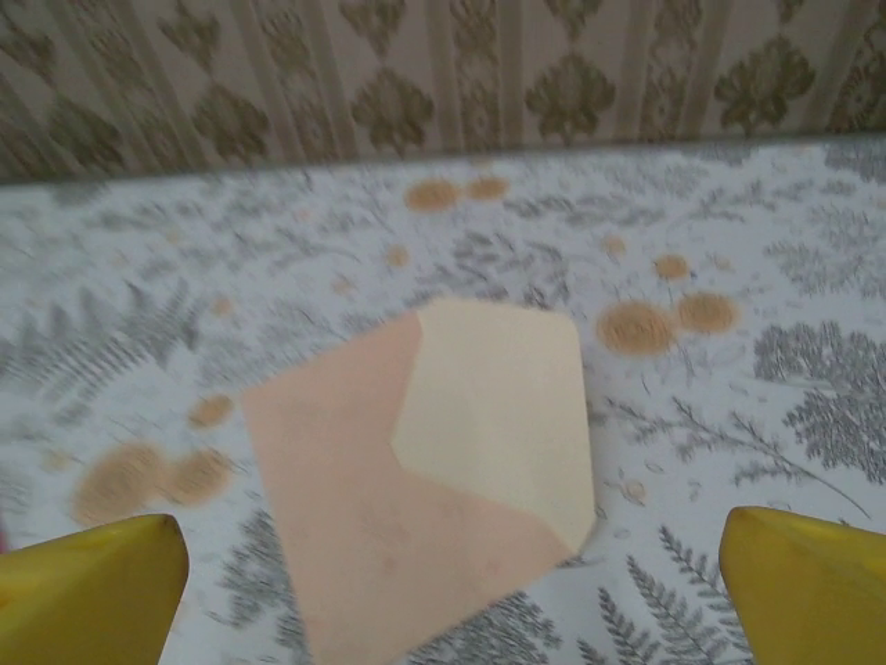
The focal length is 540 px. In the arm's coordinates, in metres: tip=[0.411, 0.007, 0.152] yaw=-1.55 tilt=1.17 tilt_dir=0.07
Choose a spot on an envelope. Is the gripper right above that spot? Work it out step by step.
Envelope: at (374, 511)
Where the gripper would land: below the image
Offset right in the image ≈ -0.051 m
Offset up in the image ≈ 0.068 m
Image right, in the arm's axes = (cos(yaw), sin(yaw)) = (cos(-1.55), sin(-1.55)) = (0.021, -1.000)
Image up, in the arm's axes = (-sin(yaw), cos(yaw)) = (1.000, 0.021)
Move = offset right · image right + offset up · image up = -0.051 · (0.021, -1.000) + 0.068 · (1.000, 0.021) = (0.067, 0.052) m
New position = tip + move = (0.411, 0.007) + (0.067, 0.052) = (0.478, 0.059) m
Distance to move = √(0.067² + 0.052²) = 0.085 m
Lined up (within 0.02 m)? 0.085 ≥ 0.02, so no
